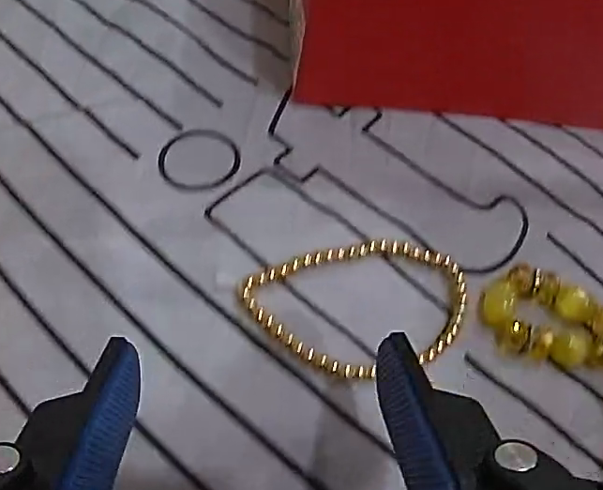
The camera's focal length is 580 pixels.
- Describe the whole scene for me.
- A gripper with two blue-padded fingers is over a pale cloth printed with black lines and shapes. A thin gold beaded loop lies near the fingers, with a chunkier yellow and gold beaded one to its right. Part of a red box-like object shows at the top right.
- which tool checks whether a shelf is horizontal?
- A spirit level
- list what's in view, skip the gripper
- A gold beaded loop, a yellow and gold beaded loop, a red box-like object and a pale cloth with black lines.
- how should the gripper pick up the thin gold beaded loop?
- Pinch one side of it gently
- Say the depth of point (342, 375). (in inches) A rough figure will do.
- 6 inches
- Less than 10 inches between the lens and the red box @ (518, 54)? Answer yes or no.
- yes
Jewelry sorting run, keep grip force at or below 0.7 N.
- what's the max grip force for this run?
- 0.7 N
